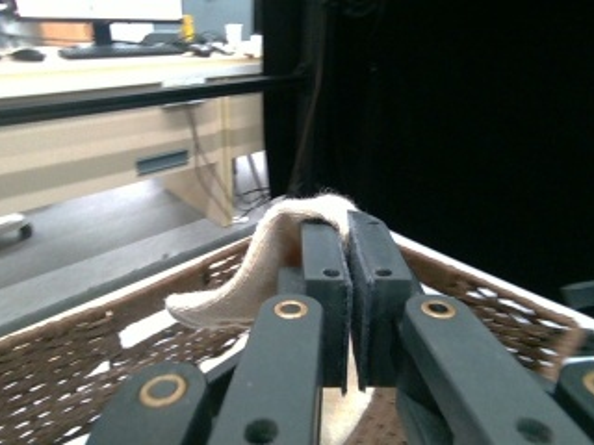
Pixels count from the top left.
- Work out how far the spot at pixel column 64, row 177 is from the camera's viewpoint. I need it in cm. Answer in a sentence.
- The spot at pixel column 64, row 177 has a depth from the camera of 136.0 cm.
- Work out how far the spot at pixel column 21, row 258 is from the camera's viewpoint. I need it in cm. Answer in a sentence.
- The spot at pixel column 21, row 258 has a depth from the camera of 158.5 cm.
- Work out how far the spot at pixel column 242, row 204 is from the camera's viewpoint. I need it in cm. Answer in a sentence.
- The spot at pixel column 242, row 204 has a depth from the camera of 196.7 cm.
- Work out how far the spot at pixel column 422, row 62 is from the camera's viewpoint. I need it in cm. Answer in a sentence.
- The spot at pixel column 422, row 62 has a depth from the camera of 136.4 cm.
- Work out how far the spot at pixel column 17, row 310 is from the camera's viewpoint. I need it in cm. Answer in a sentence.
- The spot at pixel column 17, row 310 has a depth from the camera of 132.7 cm.
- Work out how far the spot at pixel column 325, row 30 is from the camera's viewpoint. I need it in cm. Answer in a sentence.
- The spot at pixel column 325, row 30 has a depth from the camera of 141.3 cm.
